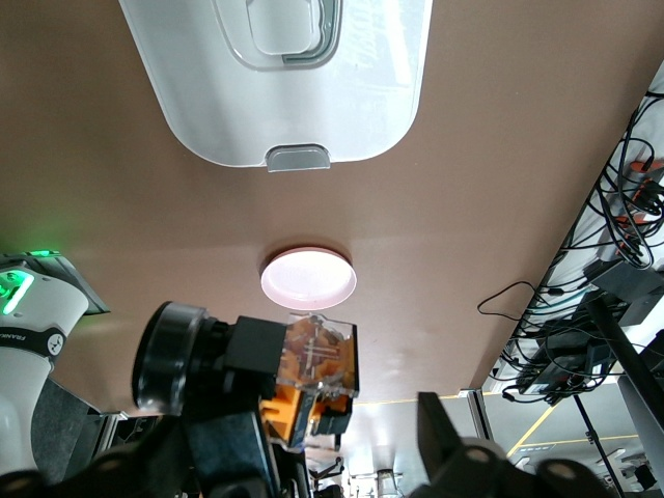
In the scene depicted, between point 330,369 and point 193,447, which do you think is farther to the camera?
point 330,369

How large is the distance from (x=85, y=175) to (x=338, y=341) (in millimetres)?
560

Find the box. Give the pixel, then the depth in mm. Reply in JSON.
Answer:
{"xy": [276, 78], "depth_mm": 342}

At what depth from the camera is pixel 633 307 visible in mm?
931

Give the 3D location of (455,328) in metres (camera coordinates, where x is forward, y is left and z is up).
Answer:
(0.984, -0.294, -0.184)

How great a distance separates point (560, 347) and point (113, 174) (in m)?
1.069

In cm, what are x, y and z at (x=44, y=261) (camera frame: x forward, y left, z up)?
(70.7, 51.8, -1.5)

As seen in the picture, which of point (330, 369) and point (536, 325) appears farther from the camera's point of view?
point (536, 325)

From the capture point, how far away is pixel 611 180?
65.2 centimetres

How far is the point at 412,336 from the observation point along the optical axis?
1.002 m

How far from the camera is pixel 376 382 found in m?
1.195

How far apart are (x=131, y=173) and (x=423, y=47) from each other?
1.479 feet

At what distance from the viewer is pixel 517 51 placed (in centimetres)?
49.0

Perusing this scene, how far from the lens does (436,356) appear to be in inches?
42.86

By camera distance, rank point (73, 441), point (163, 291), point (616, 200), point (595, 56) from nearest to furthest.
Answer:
1. point (595, 56)
2. point (616, 200)
3. point (163, 291)
4. point (73, 441)

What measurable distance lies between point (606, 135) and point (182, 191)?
0.642m

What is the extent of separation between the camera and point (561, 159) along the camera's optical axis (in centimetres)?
61.9

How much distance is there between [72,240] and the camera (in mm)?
674
